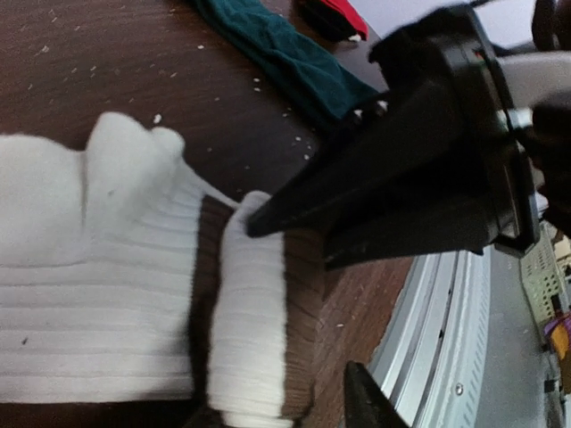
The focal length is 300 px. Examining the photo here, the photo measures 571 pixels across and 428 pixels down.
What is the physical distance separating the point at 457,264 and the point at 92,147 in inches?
11.84

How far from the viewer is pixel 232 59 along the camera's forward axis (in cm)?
16.8

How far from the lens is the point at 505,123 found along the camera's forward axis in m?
0.081

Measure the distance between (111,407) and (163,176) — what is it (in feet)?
0.256

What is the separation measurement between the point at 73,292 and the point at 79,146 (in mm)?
55

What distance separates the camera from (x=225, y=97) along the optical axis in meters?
0.151

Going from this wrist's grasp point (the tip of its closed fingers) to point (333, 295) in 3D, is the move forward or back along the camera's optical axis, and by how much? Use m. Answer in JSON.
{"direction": "forward", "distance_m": 0.049}

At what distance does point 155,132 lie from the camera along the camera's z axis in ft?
0.336

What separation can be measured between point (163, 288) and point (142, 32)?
0.140 meters

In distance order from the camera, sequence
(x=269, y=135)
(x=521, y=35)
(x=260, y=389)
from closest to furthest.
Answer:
(x=260, y=389) < (x=269, y=135) < (x=521, y=35)

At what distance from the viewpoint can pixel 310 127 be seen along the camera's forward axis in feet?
0.621

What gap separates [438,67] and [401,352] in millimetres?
150

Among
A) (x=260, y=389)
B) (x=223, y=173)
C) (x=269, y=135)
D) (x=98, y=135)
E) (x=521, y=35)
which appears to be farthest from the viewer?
(x=521, y=35)

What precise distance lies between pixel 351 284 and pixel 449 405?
0.123m

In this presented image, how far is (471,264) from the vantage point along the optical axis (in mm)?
292

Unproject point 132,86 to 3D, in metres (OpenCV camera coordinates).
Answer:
(-0.074, -0.063, 0.114)

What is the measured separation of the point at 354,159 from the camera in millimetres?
84

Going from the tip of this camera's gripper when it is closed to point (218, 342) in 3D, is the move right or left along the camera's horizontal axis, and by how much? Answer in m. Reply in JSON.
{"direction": "left", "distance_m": 0.019}

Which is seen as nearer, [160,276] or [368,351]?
[160,276]

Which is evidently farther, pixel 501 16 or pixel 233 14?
pixel 501 16

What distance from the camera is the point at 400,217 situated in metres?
0.090

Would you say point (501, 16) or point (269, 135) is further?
point (501, 16)

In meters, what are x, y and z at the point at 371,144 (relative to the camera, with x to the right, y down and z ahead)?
(0.022, -0.022, 0.082)

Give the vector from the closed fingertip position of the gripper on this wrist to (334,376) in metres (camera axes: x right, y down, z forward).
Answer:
(0.017, 0.017, 0.029)

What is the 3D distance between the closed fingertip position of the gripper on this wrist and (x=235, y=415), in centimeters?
3.9

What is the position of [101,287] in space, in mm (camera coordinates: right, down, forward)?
(-58, 19, 76)

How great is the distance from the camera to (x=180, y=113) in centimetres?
12.7
